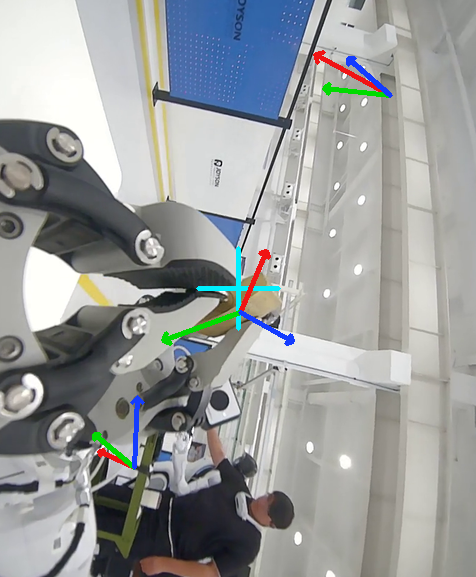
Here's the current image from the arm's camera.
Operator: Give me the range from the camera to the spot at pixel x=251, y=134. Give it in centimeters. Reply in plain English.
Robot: Approximately 260 centimetres.
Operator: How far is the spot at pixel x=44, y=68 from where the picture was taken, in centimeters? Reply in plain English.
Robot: 37 centimetres from the camera.
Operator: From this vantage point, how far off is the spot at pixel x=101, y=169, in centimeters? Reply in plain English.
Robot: Roughly 61 centimetres.
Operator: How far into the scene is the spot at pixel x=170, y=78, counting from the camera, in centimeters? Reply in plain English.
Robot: About 221 centimetres.
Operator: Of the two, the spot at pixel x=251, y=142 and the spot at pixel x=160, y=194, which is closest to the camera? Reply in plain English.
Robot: The spot at pixel x=251, y=142, it seems.
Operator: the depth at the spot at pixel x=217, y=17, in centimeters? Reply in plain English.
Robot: I'd say 180 centimetres.
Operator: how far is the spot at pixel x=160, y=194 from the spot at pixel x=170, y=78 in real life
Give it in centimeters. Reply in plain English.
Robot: I get 123 centimetres.
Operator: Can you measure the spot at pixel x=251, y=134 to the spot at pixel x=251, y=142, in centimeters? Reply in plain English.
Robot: Best guess: 8 centimetres.
